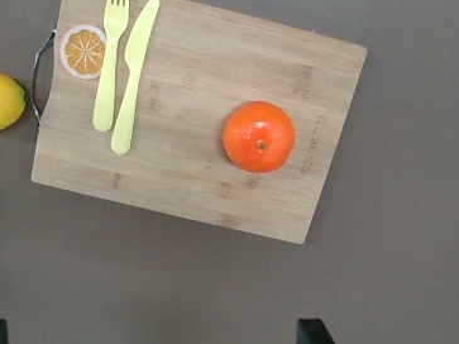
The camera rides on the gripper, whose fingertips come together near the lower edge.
Prompt: The gripper must shift which way to line up with the bamboo cutting board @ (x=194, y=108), left or right?
Response: Right

Prompt: The gripper must shift which way to line up with the orange, left or right?
Response: Right

Prompt: The gripper must shift which way to line up with the yellow knife, left or right?
Response: Left

Prompt: To aim the TCP right at the bamboo cutting board, is that up or down in the image?
Response: Up

Prompt: Camera distance of the bamboo cutting board? Answer in m.
Response: 0.544 metres

